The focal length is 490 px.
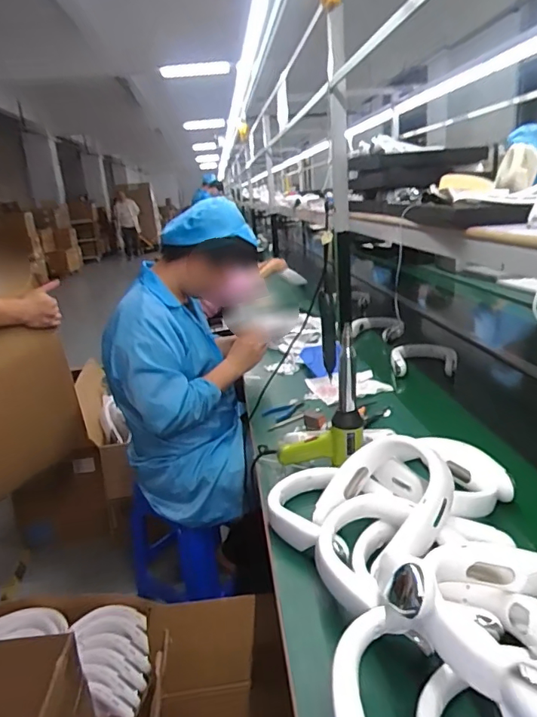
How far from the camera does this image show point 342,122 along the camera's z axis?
4.855 feet

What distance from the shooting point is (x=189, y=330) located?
1.249 m

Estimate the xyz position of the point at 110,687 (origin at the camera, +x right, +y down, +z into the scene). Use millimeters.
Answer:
(-333, 693, 1036)

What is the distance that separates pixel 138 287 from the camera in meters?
1.161

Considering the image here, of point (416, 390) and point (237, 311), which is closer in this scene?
point (416, 390)

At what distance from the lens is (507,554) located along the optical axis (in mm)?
608

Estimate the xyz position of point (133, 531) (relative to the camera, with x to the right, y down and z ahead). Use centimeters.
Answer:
(-46.6, 59.6, 169.2)

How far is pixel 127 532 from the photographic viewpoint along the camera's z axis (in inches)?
67.22

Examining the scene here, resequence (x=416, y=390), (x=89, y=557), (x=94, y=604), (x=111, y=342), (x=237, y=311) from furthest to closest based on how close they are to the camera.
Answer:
(x=237, y=311) → (x=89, y=557) → (x=416, y=390) → (x=94, y=604) → (x=111, y=342)

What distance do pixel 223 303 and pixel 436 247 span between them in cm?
131.3

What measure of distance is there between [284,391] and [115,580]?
903 mm

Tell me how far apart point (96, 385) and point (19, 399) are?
2.135 feet

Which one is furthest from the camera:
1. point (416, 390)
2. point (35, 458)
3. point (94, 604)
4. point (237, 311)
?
point (237, 311)

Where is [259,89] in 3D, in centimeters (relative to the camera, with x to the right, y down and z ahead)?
(-4.6, -130.1, 237.8)

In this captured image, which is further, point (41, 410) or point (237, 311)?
point (237, 311)

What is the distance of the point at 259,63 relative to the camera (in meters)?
1.902

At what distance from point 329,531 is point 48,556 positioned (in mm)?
1369

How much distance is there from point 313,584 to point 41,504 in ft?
4.293

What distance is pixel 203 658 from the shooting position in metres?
0.952

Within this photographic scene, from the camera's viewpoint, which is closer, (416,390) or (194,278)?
(194,278)

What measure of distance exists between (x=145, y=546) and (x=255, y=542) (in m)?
0.405

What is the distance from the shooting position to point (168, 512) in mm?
1338

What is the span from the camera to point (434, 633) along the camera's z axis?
0.491 metres
